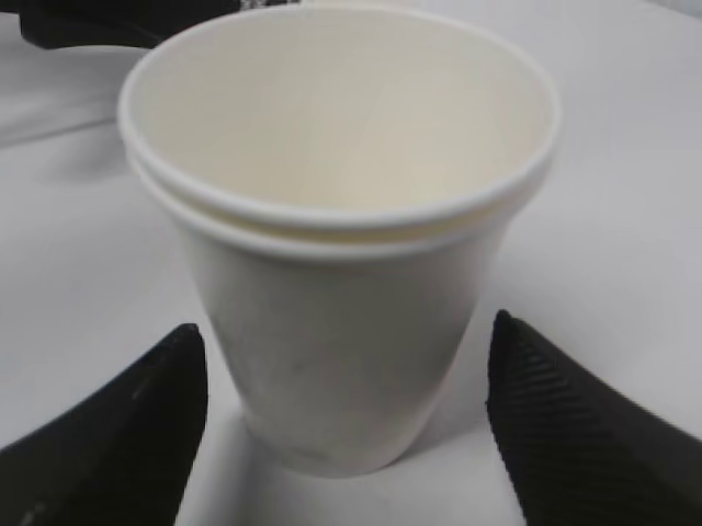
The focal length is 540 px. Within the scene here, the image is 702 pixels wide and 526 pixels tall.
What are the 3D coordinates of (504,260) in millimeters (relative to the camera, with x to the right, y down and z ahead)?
(55, 6, 196)

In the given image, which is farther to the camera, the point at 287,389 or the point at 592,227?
the point at 592,227

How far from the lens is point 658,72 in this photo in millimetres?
321

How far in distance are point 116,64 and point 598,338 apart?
0.300 meters

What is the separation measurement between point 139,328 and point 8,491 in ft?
0.366

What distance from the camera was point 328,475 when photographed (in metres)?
0.132

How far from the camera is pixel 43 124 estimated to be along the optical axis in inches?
10.54

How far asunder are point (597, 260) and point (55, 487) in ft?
0.599

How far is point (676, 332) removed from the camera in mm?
170

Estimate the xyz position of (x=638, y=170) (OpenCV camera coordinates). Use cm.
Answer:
(12.7, -3.2, 24.1)

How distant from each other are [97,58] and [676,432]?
35.2 centimetres

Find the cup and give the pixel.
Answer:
(341, 252)

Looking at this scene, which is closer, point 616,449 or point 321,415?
point 616,449

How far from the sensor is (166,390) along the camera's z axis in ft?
0.312

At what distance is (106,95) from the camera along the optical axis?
29.3cm

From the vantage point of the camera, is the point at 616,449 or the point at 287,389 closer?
the point at 616,449

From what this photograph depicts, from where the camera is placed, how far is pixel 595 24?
382 mm

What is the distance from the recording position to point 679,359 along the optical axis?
16.2cm
